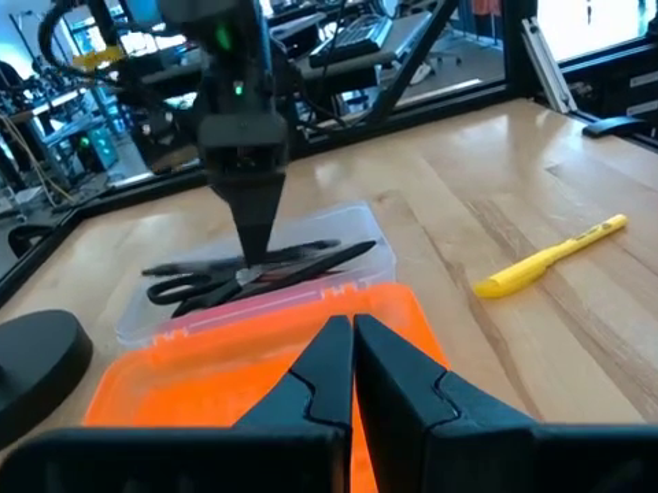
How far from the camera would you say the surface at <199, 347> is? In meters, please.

0.316 m

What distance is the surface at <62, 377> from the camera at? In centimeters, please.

34.0 cm

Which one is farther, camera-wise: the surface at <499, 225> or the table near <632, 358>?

The surface at <499, 225>

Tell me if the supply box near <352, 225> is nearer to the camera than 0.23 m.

No

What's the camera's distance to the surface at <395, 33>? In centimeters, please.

110.5 cm

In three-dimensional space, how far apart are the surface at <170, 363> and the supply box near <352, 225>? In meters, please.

0.200 m

